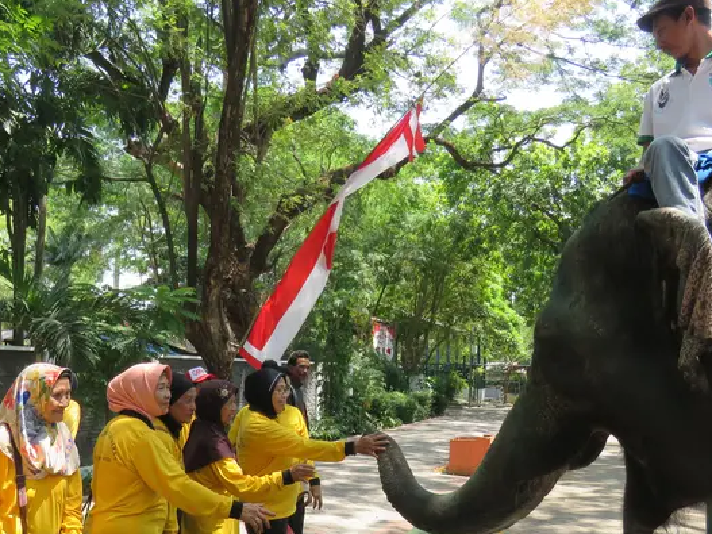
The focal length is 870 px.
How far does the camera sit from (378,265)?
2196 cm

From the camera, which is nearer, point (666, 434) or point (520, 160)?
point (666, 434)

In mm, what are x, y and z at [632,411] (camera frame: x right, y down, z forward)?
(679, 355, 2139)

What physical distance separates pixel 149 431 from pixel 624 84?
42.9ft

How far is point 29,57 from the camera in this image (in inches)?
308

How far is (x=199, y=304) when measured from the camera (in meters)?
10.1

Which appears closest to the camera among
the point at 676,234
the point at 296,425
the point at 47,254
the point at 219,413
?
the point at 676,234

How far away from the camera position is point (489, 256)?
23.5 meters

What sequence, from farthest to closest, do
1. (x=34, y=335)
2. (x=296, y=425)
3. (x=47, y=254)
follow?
(x=47, y=254) → (x=34, y=335) → (x=296, y=425)

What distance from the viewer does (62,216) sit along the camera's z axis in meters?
22.1

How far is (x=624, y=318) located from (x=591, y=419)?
0.29 metres

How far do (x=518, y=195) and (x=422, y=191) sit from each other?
6083 mm

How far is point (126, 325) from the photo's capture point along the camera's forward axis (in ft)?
28.1

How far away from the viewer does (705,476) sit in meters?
2.10

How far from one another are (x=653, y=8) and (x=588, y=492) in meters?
8.83

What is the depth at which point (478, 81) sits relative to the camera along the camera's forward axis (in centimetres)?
1346

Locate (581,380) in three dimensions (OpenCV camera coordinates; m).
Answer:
(0.57, 0.29, 2.20)

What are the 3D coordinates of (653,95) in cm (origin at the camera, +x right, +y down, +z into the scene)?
(94, -54, 274)

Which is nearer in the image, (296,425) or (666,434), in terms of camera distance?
(666,434)

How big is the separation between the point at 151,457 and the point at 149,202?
51.4ft

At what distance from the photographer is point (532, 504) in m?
2.37

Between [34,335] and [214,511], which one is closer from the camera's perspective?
[214,511]

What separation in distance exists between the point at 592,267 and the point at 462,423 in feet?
64.8
